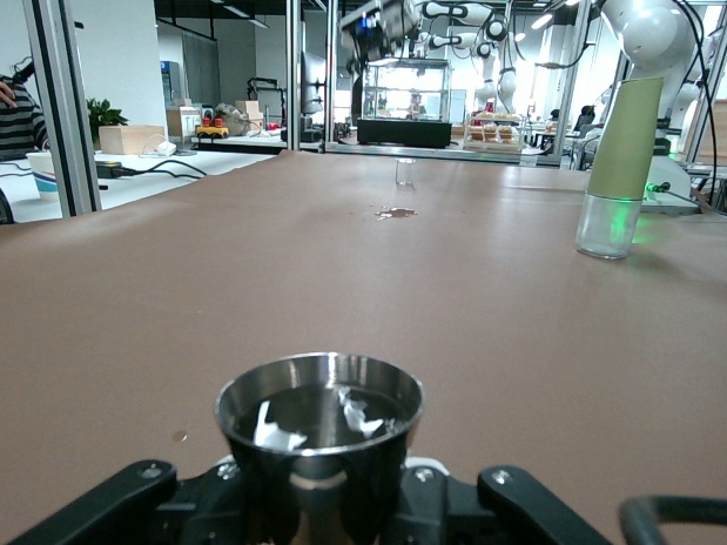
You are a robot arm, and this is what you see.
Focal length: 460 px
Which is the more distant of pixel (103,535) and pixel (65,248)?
It would be pixel (65,248).

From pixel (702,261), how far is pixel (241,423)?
It's about 28.3in.

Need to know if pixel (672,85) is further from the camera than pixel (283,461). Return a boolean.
true

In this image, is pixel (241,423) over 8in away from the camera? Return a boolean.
false

